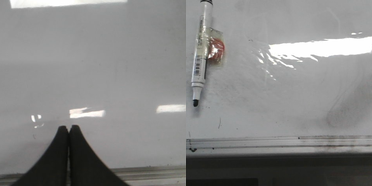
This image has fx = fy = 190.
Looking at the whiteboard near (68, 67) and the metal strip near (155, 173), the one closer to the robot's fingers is the whiteboard.
